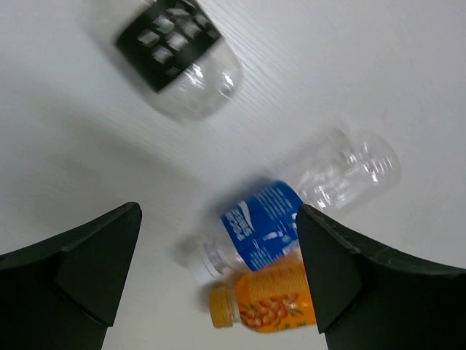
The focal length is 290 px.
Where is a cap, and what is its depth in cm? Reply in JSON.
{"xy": [217, 298], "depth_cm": 28.6}
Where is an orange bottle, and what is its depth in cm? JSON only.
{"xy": [269, 299], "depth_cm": 26.8}
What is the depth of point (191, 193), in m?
0.269
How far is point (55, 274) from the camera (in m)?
0.080
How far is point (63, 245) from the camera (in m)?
0.089
